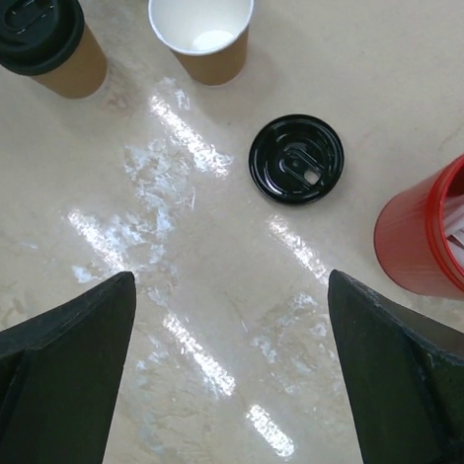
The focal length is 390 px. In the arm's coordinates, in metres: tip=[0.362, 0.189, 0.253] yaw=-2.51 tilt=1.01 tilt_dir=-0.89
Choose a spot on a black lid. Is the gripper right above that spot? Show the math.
Black lid: pixel (33, 29)
Spot straight below the gripper: (254, 282)
Error right in the picture ≈ -0.176 m
Error up in the picture ≈ 0.207 m
Picture right, in the arm's axes = (cos(yaw), sin(yaw)) = (cos(-2.51), sin(-2.51)) = (-0.807, -0.590)
Picture up, in the arm's axes = (-sin(yaw), cos(yaw)) = (0.590, -0.807)
Move = error right × picture right + error up × picture up = -0.176 × (-0.807, -0.590) + 0.207 × (0.590, -0.807) = (0.264, -0.063) m
Goal = tip + move = (0.362, 0.189) + (0.264, -0.063) = (0.626, 0.126) m
Length of the move = √(0.264² + (-0.063)²) = 0.271 m
Lined up (within 0.02 m)? 0.271 ≥ 0.02, so no
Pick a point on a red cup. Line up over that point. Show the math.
Red cup: pixel (415, 254)
Spot straight below the gripper: (254, 282)
Error right in the picture ≈ 0.118 m
Error up in the picture ≈ 0.019 m
Picture right, in the arm's axes = (cos(yaw), sin(yaw)) = (cos(-2.51), sin(-2.51)) = (-0.807, -0.590)
Picture up, in the arm's axes = (-sin(yaw), cos(yaw)) = (0.590, -0.807)
Move = error right × picture right + error up × picture up = 0.118 × (-0.807, -0.590) + 0.019 × (0.590, -0.807) = (-0.084, -0.085) m
Goal = tip + move = (0.362, 0.189) + (-0.084, -0.085) = (0.278, 0.104) m
Length of the move = √((-0.084)² + (-0.085)²) = 0.120 m
Lined up before moving (within 0.02 m)? 0.120 ≥ 0.02, so no
